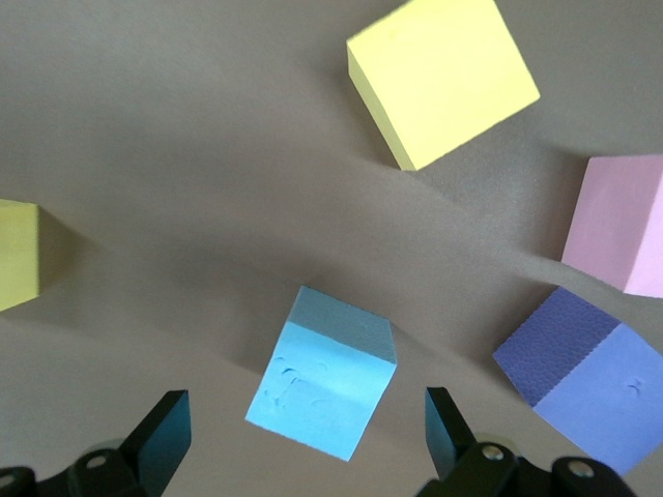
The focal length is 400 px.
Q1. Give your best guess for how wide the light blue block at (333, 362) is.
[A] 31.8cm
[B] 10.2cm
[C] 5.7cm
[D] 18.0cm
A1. C

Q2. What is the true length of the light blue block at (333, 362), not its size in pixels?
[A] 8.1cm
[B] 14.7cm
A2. A

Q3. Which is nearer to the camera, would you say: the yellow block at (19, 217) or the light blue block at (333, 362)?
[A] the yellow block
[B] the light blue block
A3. B

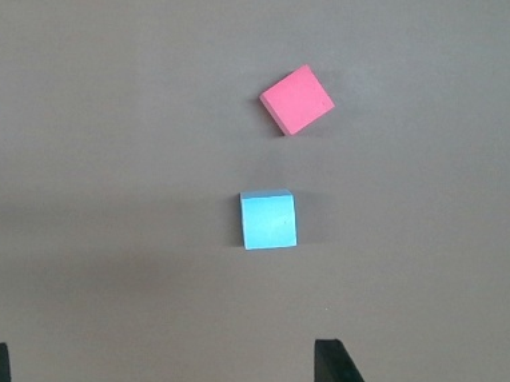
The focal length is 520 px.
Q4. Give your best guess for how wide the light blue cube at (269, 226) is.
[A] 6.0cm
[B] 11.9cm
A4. A

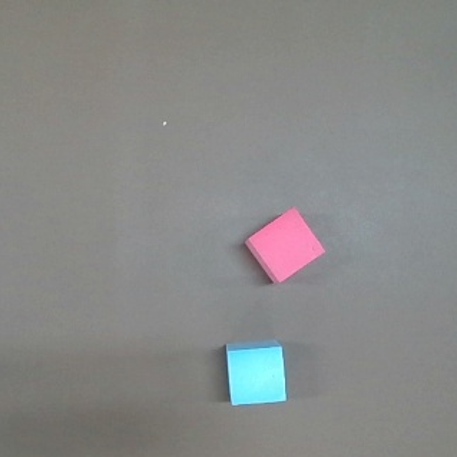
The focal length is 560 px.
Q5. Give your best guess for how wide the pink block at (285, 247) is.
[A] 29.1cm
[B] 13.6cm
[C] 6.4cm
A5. C

